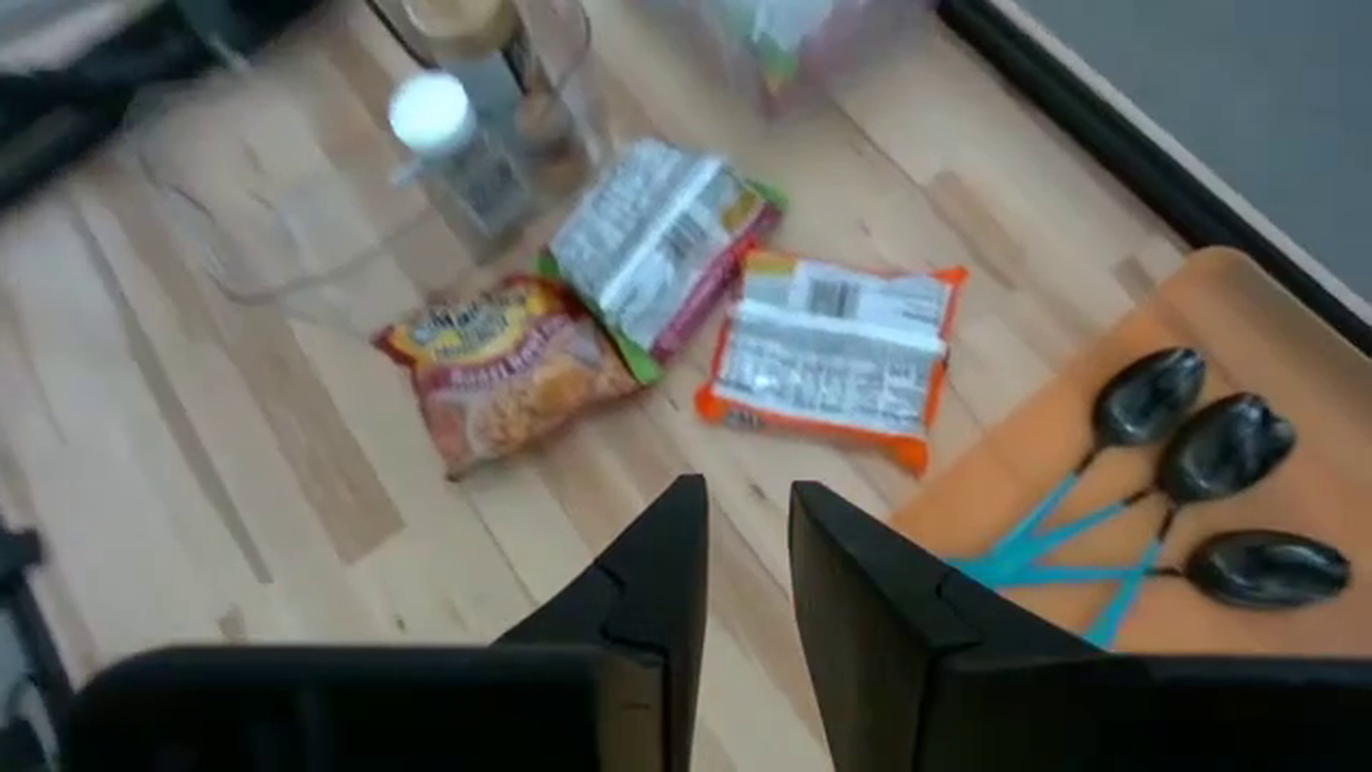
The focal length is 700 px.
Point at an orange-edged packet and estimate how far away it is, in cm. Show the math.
Location: (828, 357)
Opposite edges: (723, 324), (943, 371)
Size in the image = √((943 − 723)² + (371 − 324)²) = 225 px
Physical size ≈ 13.1 cm
Distance = focal length × physical size ÷ size in the image = 700 × 13.1 ÷ 225 = 40.8 cm
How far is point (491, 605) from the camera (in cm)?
42.4
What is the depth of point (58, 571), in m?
0.465
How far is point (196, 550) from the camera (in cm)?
45.6
